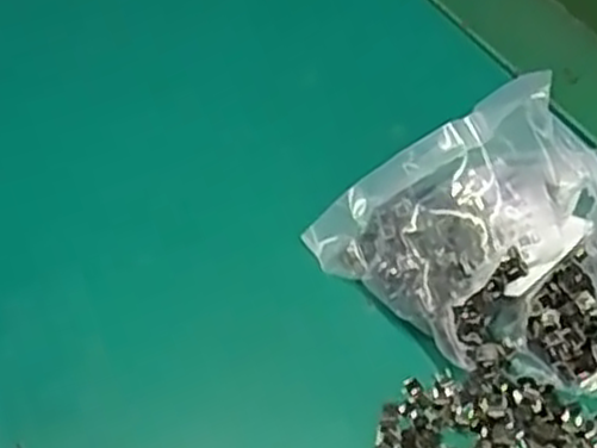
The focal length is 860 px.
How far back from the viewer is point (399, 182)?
358 millimetres

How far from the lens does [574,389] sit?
335 mm

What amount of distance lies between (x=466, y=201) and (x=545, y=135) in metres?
0.041

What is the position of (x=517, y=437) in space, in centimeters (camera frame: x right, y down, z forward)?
(7.9, 7.7, 32.4)

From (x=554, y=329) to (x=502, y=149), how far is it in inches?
2.87

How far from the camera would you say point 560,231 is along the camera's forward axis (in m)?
0.350

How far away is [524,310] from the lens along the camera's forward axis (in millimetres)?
342

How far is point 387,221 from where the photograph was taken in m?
0.362

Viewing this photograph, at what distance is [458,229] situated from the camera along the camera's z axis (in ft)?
1.165

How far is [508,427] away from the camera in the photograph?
12.84 inches

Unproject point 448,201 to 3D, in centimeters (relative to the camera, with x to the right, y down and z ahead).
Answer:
(6.0, -0.9, 35.1)

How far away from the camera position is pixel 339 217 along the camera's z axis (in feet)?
1.238

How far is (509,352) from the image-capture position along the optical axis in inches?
13.47

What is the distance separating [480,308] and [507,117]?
7.6cm

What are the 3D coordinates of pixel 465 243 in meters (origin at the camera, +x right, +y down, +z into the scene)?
(0.067, 0.008, 0.354)
